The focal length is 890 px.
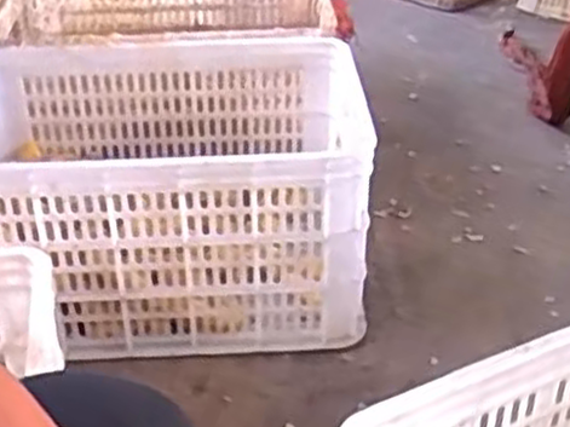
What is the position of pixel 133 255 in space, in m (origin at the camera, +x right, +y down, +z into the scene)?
(-0.181, 0.051, 1.067)

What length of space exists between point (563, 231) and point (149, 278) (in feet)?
2.154

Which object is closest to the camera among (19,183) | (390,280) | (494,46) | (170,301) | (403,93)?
(19,183)

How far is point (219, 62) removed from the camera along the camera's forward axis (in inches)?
52.11

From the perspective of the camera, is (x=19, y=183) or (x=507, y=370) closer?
(x=507, y=370)

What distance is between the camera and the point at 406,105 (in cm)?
175.4

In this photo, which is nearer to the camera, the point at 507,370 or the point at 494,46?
the point at 507,370

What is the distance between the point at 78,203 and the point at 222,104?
0.383 m

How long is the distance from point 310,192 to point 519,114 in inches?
32.46

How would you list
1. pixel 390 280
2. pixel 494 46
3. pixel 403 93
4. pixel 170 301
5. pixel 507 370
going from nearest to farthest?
pixel 507 370, pixel 170 301, pixel 390 280, pixel 403 93, pixel 494 46

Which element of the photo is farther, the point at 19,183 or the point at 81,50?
the point at 81,50

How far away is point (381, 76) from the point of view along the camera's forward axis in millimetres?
1819

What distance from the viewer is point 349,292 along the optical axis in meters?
1.130

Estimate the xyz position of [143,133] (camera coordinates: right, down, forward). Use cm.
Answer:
(-21.3, -12.0, 134.7)

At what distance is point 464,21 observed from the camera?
2152 millimetres

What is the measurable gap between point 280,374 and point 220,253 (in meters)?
0.175

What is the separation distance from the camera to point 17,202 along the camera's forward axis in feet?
3.331

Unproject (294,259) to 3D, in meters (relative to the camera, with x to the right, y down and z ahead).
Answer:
(0.012, 0.056, 1.092)

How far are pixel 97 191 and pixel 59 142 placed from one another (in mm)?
378

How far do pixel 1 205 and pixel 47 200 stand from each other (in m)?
0.053

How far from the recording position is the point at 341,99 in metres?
1.296

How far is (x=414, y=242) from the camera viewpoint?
138.6 centimetres

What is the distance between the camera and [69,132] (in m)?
1.335
